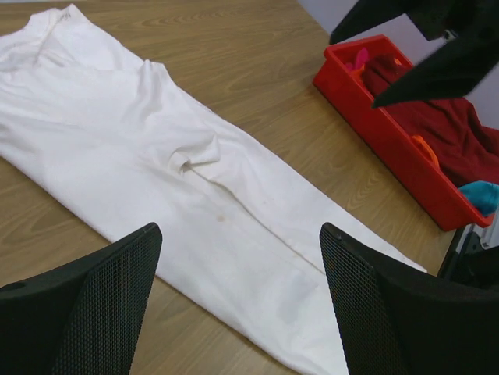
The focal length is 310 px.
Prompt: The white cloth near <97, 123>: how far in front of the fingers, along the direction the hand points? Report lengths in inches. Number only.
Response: 8.6

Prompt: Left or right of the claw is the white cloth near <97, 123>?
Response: left

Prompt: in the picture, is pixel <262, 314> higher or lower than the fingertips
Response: lower

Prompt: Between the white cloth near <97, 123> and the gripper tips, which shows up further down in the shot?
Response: the gripper tips

